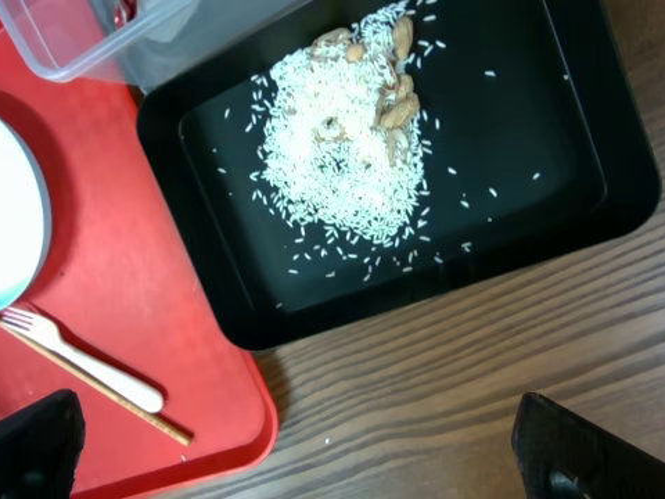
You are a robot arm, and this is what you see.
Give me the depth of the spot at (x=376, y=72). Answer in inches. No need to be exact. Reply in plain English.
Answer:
In camera coordinates, the spot at (x=376, y=72) has a depth of 11 in.
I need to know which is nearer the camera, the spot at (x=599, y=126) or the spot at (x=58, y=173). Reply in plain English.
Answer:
Of the spot at (x=599, y=126) and the spot at (x=58, y=173), the lower depth value goes to the spot at (x=599, y=126).
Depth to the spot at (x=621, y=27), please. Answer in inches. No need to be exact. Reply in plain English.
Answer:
Relative to the camera, the spot at (x=621, y=27) sits at a depth of 11 in.
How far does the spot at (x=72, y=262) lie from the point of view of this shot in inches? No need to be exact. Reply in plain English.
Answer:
Measured from the camera, the spot at (x=72, y=262) is 14 in away.
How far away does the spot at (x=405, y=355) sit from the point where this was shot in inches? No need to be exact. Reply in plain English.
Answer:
The range from the camera to the spot at (x=405, y=355) is 13 in.
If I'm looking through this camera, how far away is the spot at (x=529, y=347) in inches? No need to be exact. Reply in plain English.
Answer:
The scene depth at the spot at (x=529, y=347) is 12 in.
